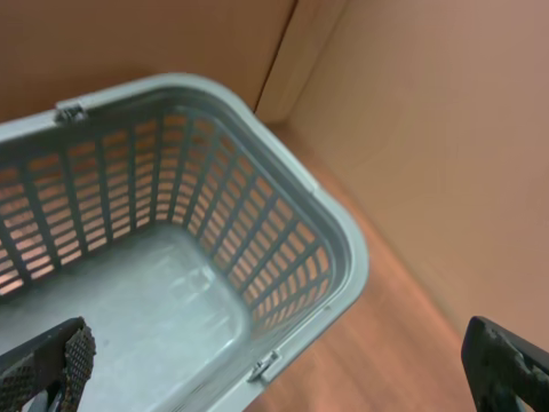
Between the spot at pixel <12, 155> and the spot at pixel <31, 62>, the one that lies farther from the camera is the spot at pixel <31, 62>.
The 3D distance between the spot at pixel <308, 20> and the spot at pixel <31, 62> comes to 436 millimetres.
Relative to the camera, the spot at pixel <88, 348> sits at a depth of 97 millimetres.
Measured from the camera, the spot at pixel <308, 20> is 652 millimetres away.
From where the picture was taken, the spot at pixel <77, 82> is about 508 millimetres away.
